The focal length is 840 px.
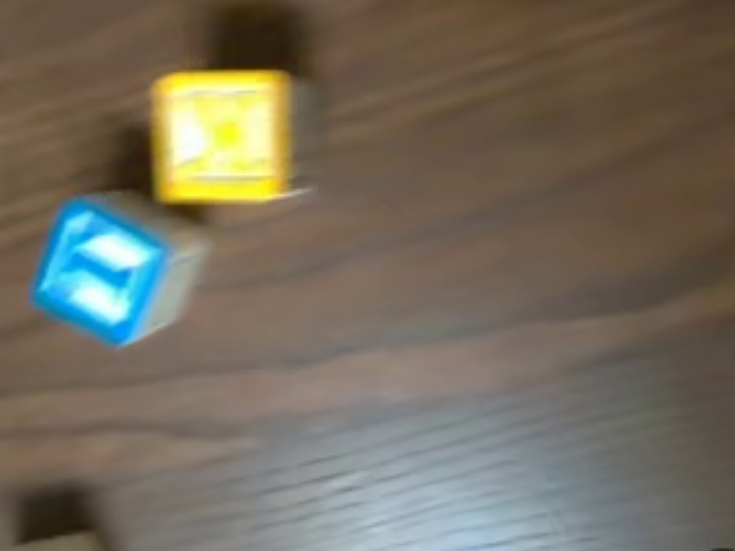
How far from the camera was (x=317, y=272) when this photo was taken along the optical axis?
0.240m

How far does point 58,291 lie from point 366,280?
3.26 inches

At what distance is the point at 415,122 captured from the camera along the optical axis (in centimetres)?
23.0

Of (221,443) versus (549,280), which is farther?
(221,443)

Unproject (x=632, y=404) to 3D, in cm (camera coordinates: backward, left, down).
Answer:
(-23.0, -7.4, 3.6)

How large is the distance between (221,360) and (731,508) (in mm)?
152

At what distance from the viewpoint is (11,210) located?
253 millimetres

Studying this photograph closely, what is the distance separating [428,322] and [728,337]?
0.081 m

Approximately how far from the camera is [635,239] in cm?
22.4

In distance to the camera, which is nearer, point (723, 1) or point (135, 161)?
point (723, 1)

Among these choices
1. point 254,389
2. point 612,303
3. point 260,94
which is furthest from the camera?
point 254,389

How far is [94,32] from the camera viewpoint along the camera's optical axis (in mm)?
241

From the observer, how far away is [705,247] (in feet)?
0.726

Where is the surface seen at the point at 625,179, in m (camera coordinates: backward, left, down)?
(-0.222, -0.068, -0.025)

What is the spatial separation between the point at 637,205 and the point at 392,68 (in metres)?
0.075

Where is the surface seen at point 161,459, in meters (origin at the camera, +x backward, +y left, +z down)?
(-0.257, 0.064, 0.057)

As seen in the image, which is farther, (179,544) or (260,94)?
(179,544)

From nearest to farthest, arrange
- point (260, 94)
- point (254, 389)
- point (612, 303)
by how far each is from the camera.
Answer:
1. point (260, 94)
2. point (612, 303)
3. point (254, 389)

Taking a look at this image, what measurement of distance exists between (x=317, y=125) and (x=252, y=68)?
0.077ft

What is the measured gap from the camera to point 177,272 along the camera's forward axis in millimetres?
229

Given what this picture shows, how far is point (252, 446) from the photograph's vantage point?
251 millimetres

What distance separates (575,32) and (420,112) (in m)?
0.044

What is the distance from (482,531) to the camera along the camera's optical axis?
243 millimetres
